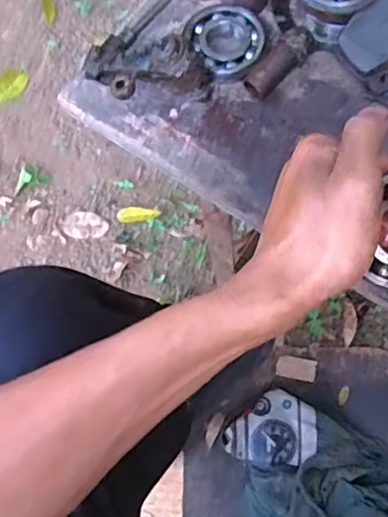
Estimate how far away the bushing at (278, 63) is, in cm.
50.2
